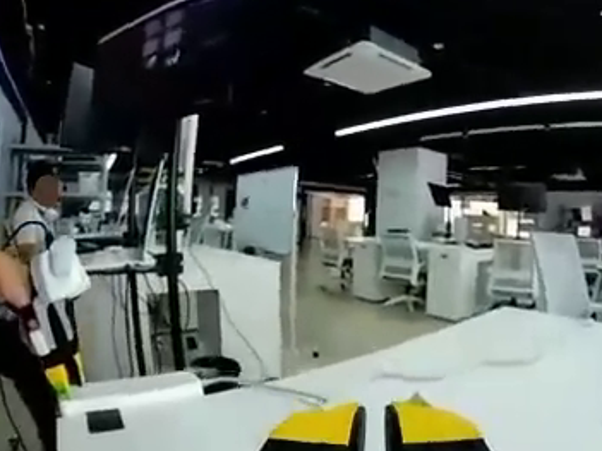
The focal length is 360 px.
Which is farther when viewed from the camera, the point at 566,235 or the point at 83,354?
the point at 83,354

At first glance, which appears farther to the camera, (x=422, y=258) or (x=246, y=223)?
(x=422, y=258)

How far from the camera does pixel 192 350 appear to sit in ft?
6.361

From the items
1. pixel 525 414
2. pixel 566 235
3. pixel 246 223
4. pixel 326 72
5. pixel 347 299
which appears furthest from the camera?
pixel 347 299

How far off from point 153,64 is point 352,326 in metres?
2.939

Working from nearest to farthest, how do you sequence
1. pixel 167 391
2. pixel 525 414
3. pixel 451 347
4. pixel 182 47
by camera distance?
pixel 525 414 → pixel 167 391 → pixel 451 347 → pixel 182 47

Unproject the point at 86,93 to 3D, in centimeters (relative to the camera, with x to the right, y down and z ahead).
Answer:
(-86.9, -51.1, 117.2)

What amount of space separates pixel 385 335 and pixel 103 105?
9.177 feet

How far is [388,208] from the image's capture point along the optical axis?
4877 mm

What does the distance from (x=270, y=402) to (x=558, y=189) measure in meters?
5.235

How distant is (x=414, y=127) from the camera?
4757 millimetres

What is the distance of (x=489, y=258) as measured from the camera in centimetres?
371.9

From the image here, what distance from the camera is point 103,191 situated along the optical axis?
14.121 feet

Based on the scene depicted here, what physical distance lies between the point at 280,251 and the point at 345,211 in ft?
8.931

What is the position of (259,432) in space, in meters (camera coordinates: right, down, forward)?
(-0.061, 0.250, 0.388)

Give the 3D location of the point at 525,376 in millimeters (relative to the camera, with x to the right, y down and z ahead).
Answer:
(378, 265, 495)

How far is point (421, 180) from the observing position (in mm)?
4614

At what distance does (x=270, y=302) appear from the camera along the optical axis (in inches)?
84.08

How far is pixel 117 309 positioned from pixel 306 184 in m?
3.734

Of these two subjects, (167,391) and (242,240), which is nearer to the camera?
(167,391)

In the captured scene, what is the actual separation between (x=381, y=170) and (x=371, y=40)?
2360mm

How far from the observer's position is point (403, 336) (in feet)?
9.779

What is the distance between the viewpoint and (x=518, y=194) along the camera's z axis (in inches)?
146.31
